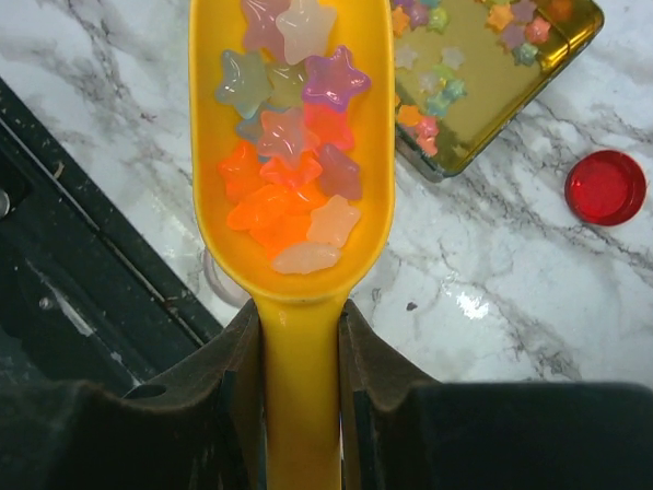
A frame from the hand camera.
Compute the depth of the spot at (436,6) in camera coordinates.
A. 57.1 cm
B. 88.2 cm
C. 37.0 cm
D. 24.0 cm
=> C
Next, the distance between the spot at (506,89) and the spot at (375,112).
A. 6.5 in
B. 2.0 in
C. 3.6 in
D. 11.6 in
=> D
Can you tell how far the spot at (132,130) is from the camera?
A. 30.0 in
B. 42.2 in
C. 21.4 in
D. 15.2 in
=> D
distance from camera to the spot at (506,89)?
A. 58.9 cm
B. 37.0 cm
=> B
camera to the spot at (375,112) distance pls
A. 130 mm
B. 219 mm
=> A
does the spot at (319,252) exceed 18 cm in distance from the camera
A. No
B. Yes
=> A
